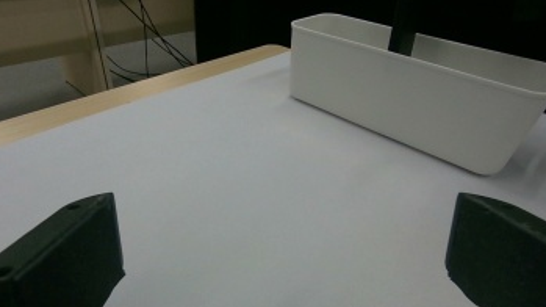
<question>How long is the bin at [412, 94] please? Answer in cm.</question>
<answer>close to 25.9cm</answer>
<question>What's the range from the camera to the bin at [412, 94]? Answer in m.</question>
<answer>Around 0.346m.</answer>
